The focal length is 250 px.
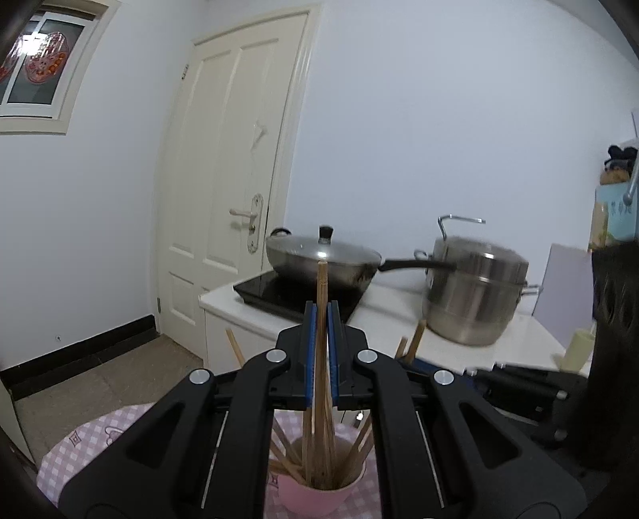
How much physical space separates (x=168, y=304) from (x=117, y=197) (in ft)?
2.431

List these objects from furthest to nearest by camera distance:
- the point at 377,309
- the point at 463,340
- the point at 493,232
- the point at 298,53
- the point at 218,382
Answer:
the point at 298,53 → the point at 493,232 → the point at 377,309 → the point at 463,340 → the point at 218,382

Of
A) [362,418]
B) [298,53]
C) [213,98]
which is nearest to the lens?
[362,418]

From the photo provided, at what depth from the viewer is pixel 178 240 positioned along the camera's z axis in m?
1.218

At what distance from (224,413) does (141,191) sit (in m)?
1.603

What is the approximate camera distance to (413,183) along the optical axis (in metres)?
0.801

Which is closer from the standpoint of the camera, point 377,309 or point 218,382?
point 218,382

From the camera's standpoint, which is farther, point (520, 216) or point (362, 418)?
point (520, 216)

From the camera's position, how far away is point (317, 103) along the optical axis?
0.874 metres

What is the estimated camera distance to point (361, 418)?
1.375ft

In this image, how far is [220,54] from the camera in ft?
3.291

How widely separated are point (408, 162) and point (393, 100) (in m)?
0.251

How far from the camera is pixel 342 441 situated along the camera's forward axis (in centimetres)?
19.2

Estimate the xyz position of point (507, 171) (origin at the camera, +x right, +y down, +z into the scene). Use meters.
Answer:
(0.668, -0.268, 0.673)

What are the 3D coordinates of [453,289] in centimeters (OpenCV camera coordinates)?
(30.0, 9.8, 49.8)

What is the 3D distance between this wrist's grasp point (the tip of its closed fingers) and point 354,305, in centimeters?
45.5

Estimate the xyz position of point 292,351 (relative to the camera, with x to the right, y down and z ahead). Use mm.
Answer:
(-10, 38, 83)

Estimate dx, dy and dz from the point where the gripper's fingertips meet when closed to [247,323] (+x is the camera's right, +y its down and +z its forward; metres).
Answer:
(-0.157, 0.129, 0.357)

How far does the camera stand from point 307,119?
2.939 ft

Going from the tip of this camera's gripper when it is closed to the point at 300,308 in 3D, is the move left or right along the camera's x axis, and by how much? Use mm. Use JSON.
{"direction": "left", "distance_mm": 44}

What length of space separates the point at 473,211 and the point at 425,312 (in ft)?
1.396

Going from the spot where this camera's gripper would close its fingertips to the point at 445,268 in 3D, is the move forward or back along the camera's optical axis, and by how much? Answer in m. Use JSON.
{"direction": "forward", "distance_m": 0.312}

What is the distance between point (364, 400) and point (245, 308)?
0.521m

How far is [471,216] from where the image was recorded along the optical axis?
74.5cm

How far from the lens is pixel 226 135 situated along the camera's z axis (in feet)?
3.383

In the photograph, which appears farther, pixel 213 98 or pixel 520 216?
pixel 213 98

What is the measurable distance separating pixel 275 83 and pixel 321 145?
1.306ft
